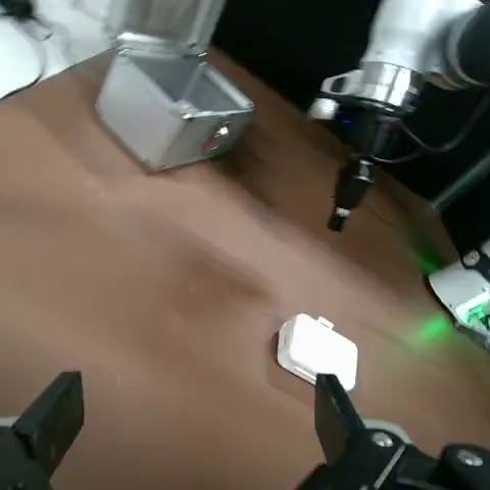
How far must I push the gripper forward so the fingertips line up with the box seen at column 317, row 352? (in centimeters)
It's 35.2 cm.

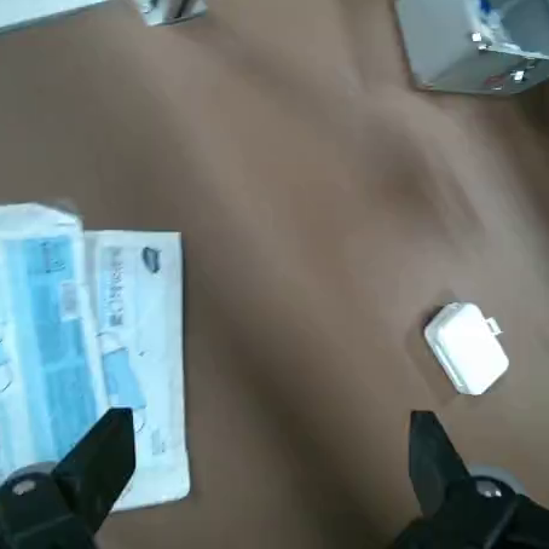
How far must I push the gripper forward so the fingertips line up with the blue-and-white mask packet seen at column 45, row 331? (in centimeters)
It's 21.7 cm.

